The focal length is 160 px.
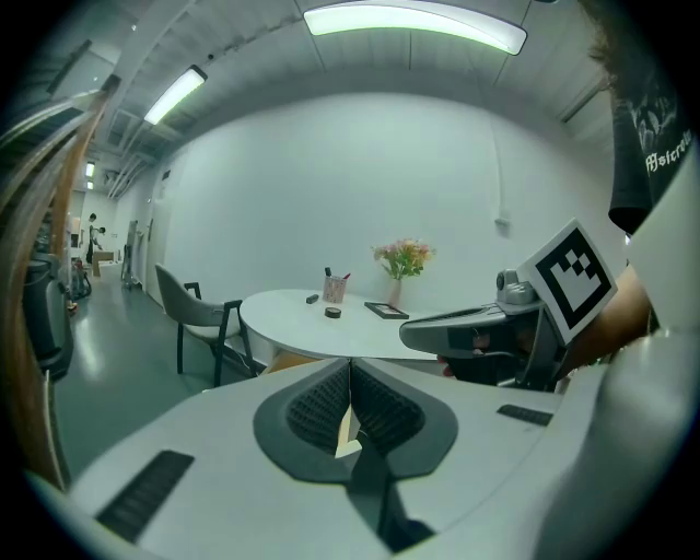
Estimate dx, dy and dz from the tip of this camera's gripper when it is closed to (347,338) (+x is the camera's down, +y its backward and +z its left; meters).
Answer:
(0.093, -0.268, 0.014)

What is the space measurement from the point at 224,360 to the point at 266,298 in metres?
1.245

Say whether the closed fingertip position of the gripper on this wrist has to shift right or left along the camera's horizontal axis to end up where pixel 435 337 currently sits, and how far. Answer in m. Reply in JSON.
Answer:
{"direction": "right", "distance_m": 0.070}

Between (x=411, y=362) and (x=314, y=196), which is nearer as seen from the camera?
(x=411, y=362)

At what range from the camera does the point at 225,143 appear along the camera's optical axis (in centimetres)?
118.2

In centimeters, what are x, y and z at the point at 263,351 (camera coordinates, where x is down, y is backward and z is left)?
(57.1, -111.7, 66.1)

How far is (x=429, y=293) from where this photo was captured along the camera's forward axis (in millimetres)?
855

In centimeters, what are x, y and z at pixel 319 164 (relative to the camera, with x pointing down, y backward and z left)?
(-74.6, -96.6, 19.8)

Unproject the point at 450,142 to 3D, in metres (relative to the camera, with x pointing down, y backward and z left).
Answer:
(-0.856, -0.786, -0.637)

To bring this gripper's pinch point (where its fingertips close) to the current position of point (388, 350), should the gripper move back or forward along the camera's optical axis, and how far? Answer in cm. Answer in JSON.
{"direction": "forward", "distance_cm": 23.7}

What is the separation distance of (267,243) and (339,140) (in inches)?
33.97

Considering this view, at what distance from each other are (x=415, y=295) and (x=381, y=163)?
81.2 cm

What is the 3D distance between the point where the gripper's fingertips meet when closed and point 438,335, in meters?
0.075

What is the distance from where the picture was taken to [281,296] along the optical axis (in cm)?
61.8

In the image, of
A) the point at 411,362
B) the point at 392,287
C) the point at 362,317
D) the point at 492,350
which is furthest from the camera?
the point at 392,287

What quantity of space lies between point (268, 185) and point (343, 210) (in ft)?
2.095

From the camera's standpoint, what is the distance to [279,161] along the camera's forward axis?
1035 millimetres

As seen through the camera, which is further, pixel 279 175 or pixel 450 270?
pixel 279 175

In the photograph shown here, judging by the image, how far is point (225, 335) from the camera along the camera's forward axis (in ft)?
2.727

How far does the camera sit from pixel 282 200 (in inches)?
40.54

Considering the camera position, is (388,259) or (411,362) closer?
(411,362)

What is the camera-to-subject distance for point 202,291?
1.255 m

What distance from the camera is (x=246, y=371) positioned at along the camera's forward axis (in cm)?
114.5

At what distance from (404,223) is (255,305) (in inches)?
32.06

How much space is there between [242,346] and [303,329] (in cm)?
120.9

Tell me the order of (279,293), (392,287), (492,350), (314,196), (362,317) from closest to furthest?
(492,350) < (362,317) < (279,293) < (392,287) < (314,196)

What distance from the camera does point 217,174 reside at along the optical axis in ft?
3.925
